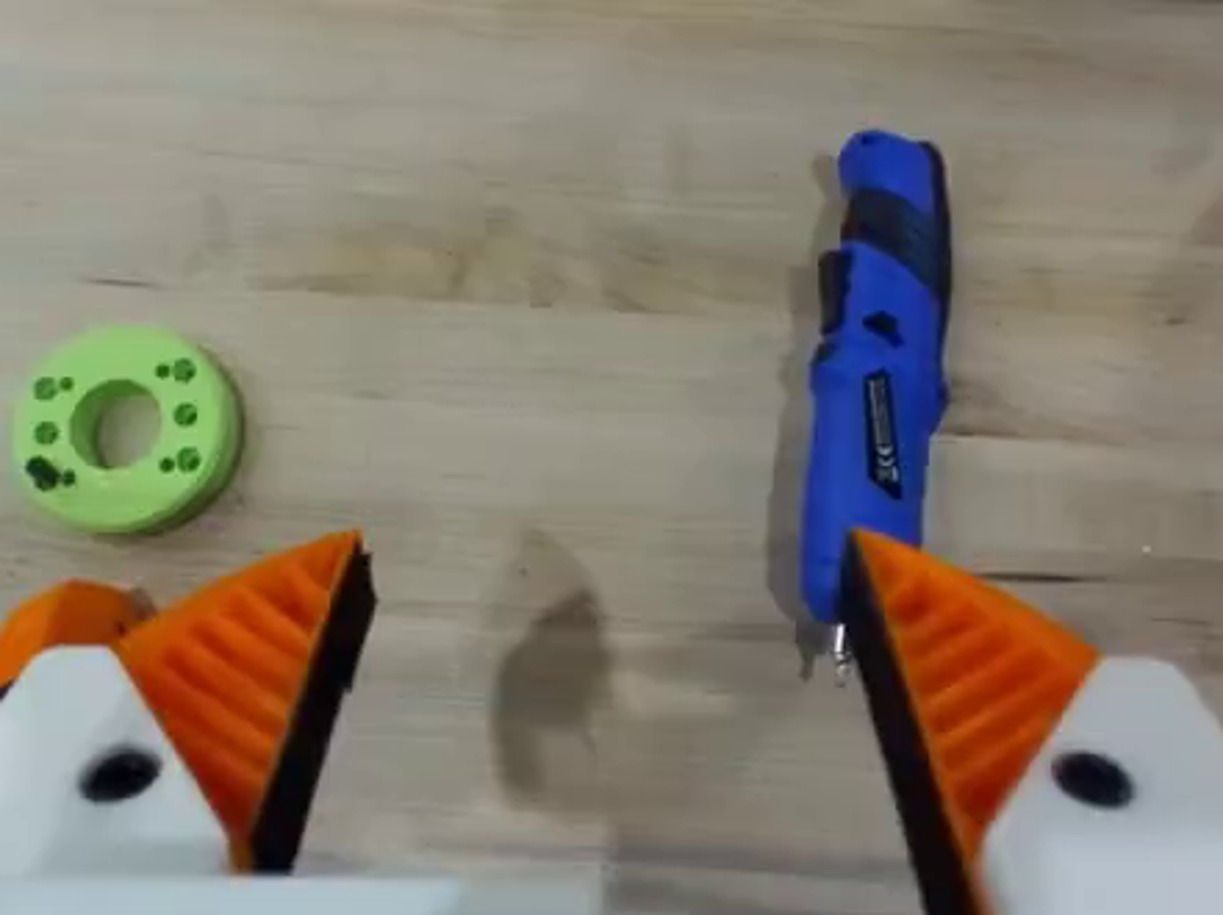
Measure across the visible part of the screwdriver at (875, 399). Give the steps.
Physical size ≈ 5.4 cm
Endpoints: (809, 395), (945, 405)
Size in the image = √((945 - 809)² + (405 - 395)²) = 136 px
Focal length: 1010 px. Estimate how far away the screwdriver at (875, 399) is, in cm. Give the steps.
Depth = focal length · physical size / size in the image = 1010 · 5.4 / 136 = 40.1 cm
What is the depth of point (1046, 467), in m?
0.425
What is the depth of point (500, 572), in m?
0.421
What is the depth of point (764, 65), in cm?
46.1
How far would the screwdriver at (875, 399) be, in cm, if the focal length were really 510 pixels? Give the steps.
Depth = focal length · physical size / size in the image = 510 · 5.4 / 136 = 20.2 cm
